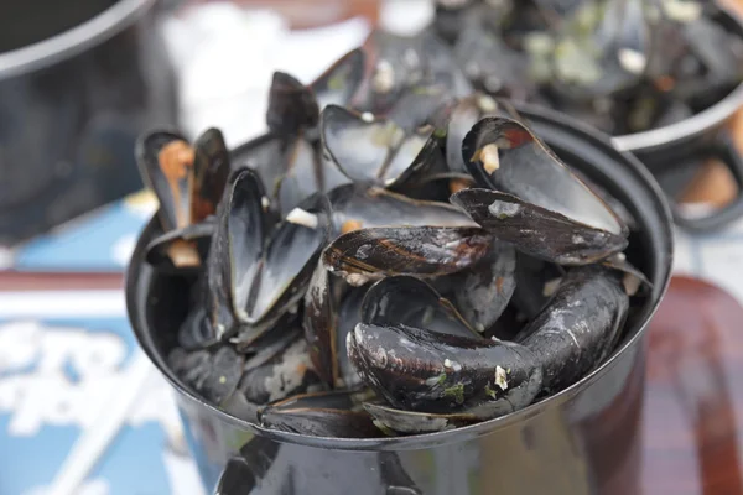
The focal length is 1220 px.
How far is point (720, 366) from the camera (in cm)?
55.0
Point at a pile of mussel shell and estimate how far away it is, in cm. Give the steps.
Pixel: (385, 255)
Endpoints: (151, 240), (642, 274)
Size in pixels = sqrt((642 - 151)^2 + (274 - 240)^2) = 492 px
Physical size: about 16.9 cm
Depth = focal length * physical size / size in pixels = 1220 * 16.9 / 492 = 41.9 cm
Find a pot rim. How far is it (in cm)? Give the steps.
Pixel: (441, 434)
Endpoints: (188, 405), (671, 260)
Size in pixels = sqrt((671 - 188)^2 + (405 - 260)^2) = 504 px
Physical size: about 15.2 cm
Depth = focal length * physical size / size in pixels = 1220 * 15.2 / 504 = 36.8 cm
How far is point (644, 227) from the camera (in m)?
0.44
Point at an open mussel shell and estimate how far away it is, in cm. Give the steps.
Pixel: (443, 370)
Endpoints: (349, 353), (540, 387)
Size in pixels = sqrt((540 - 349)^2 + (387 - 353)^2) = 194 px
Physical size: about 5.9 cm
Depth = focal length * physical size / size in pixels = 1220 * 5.9 / 194 = 37.1 cm
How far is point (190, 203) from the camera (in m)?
0.46
